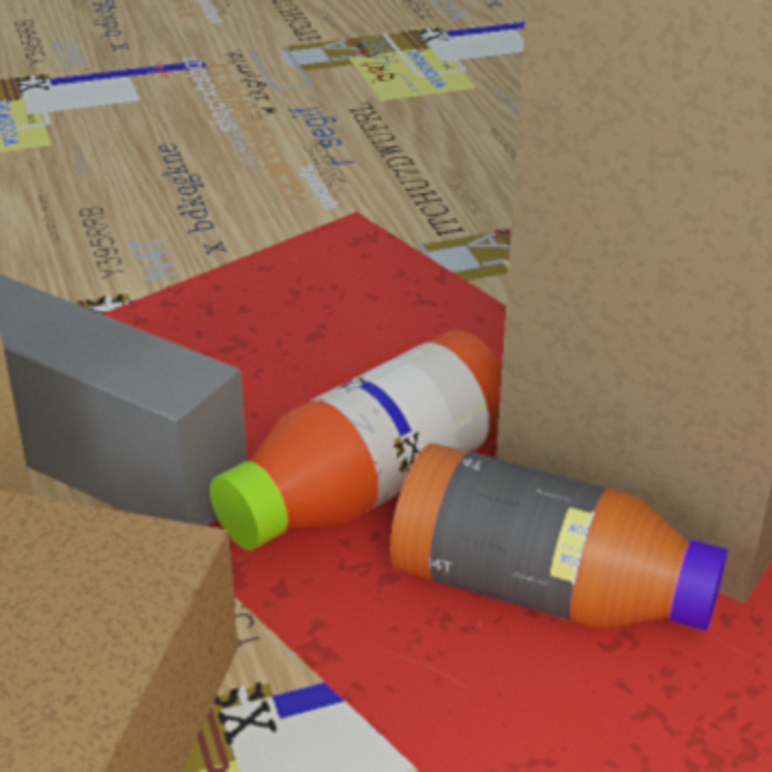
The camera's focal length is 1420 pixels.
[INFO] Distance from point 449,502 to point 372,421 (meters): 0.054 m
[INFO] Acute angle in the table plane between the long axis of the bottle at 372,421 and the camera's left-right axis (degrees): 41 deg
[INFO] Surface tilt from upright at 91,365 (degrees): 90 deg
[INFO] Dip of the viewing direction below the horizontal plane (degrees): 37 deg
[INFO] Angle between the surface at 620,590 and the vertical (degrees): 17 deg
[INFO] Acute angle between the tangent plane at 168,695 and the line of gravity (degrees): 0 deg
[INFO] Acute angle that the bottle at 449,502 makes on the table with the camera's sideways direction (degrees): 23 deg
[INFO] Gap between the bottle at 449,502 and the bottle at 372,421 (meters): 0.007 m
